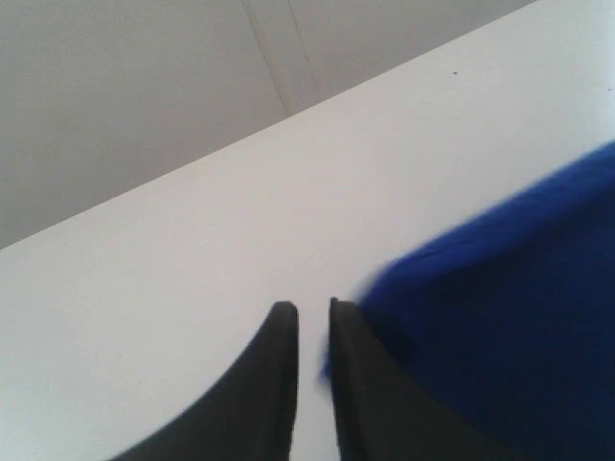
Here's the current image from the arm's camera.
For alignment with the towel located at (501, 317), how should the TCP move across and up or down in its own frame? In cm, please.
Shift 7.7 cm to the right and 3.6 cm down.
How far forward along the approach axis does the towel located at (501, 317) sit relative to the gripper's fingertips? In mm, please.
Close to 63 mm.
